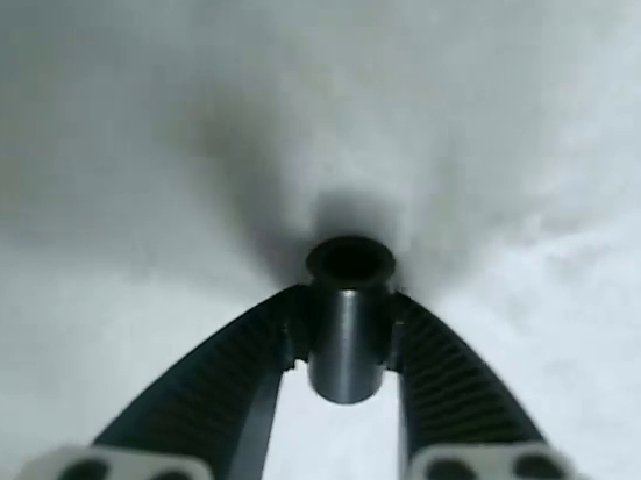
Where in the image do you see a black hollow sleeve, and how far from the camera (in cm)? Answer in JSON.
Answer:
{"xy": [346, 353], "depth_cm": 12.0}

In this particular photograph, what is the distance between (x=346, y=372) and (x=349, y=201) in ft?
0.132

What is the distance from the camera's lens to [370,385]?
128 millimetres

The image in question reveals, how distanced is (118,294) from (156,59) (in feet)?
0.221

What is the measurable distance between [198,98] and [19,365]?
0.110 m

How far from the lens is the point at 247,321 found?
115mm

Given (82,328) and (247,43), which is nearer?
(247,43)

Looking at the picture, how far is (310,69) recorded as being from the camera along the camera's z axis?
0.104 m

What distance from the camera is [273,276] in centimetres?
14.0

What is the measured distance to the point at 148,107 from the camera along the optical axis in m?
0.113

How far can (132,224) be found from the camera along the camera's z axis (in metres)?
0.132

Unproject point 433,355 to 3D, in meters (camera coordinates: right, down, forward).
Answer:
(0.022, 0.023, 0.104)

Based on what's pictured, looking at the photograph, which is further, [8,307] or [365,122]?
[8,307]

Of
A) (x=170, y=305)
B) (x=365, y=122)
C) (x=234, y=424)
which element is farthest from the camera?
(x=170, y=305)

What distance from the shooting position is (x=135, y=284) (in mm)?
143

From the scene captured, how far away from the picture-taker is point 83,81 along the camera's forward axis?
110mm

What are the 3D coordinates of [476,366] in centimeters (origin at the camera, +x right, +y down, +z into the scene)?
(3.0, 2.4, 10.0)

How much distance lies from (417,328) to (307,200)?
0.039m
